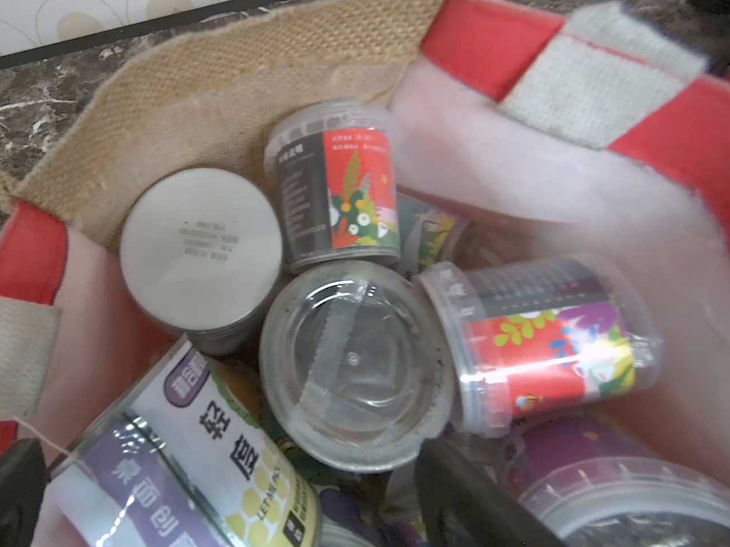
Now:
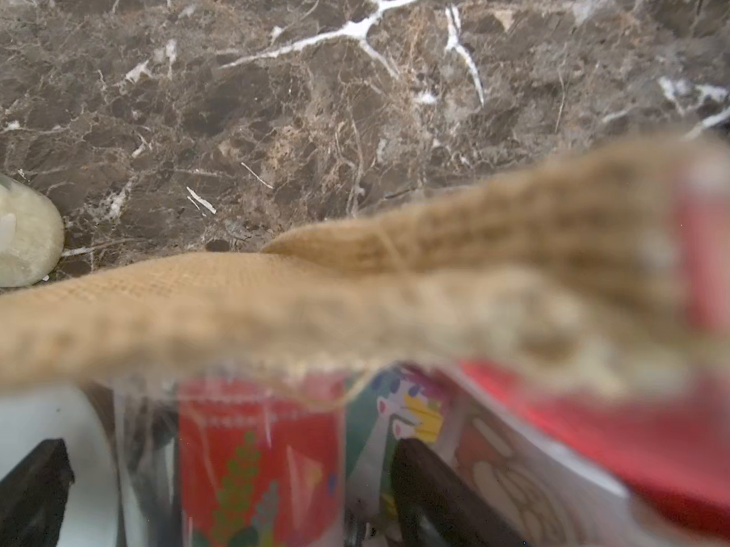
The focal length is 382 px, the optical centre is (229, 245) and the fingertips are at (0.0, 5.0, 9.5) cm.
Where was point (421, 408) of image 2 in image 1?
[441, 218]
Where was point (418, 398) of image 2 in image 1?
[440, 215]
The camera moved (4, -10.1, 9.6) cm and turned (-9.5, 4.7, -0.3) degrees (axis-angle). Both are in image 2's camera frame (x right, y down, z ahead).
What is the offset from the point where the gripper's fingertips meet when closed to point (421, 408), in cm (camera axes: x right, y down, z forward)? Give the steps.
Same point in image 1: (441, 218)
Lens distortion: small
Corrected for the turn = (441, 218) rotated by (9.5, -4.7, 0.3) degrees = (407, 156)
Parallax in y = 156 - 408 = -252 px
Pixels from centre = 156 - 245 = -89 px
Depth = (focal length · move down - pixels from centre · move ahead) / parallax = (382 · (-10.1) - (-89) · 9.6) / (-252) = (-3858.2 - (-854.4)) / (-252) = -3003.8 / (-252) = 11.9 cm
Right of the camera ≈ 6.0 cm
Down from the camera ≈ 4.8 cm
From the fingertips = (right, down, depth) - fingertips = (6.0, 4.8, 11.9) - (0.0, 5.0, 9.5) = (6.0, -0.2, 2.4) cm
If I closed now, would that point be between the fingertips? no
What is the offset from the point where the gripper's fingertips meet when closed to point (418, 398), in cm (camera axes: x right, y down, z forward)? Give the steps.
Same point in image 1: (440, 215)
Lens distortion: small
Corrected for the turn = (440, 215) rotated by (9.5, -4.7, 0.3) degrees = (406, 153)
Parallax in y = 153 - 398 = -245 px
Pixels from centre = 153 - 245 = -92 px
Depth = (focal length · move down - pixels from centre · move ahead) / parallax = (382 · (-10.1) - (-92) · 9.6) / (-245) = (-3858.2 - (-883.2)) / (-245) = -2975 / (-245) = 12.1 cm
Right of the camera ≈ 6.0 cm
Down from the camera ≈ 4.6 cm
From the fingertips = (right, down, depth) - fingertips = (6.0, 4.6, 12.1) - (0.0, 5.0, 9.5) = (6.0, -0.4, 2.6) cm
If I closed now, would that point be between the fingertips? no
